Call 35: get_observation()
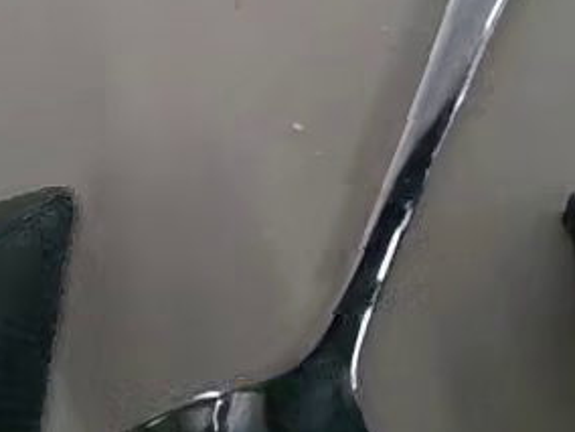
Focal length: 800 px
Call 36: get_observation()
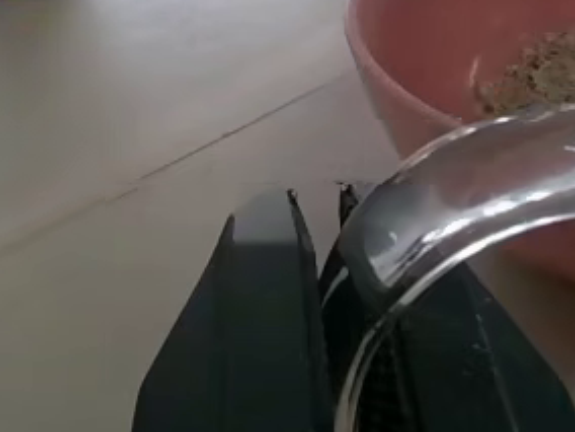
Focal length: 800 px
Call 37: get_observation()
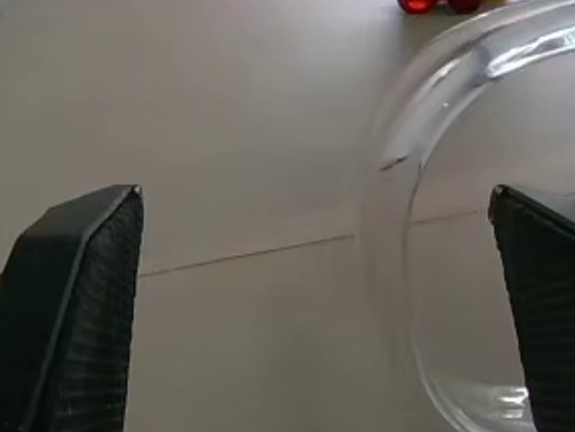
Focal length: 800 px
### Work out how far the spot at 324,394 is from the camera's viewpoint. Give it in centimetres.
16.4 cm.

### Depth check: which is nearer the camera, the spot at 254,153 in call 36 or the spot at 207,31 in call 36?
The spot at 254,153 in call 36.

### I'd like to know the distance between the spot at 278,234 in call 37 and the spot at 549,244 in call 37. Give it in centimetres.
14.0 cm.

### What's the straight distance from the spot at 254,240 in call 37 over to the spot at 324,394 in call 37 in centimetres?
6.8 cm.

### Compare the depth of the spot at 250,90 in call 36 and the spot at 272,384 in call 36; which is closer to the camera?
The spot at 272,384 in call 36.

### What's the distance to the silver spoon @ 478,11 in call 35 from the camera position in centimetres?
11.0 cm.

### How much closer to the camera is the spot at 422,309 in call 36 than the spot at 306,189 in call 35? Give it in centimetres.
3.4 cm.

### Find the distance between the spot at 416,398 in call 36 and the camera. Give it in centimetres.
6.6 cm.

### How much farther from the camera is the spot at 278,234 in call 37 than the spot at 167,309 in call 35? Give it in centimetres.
11.8 cm.

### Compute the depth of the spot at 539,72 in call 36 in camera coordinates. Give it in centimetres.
22.9 cm.

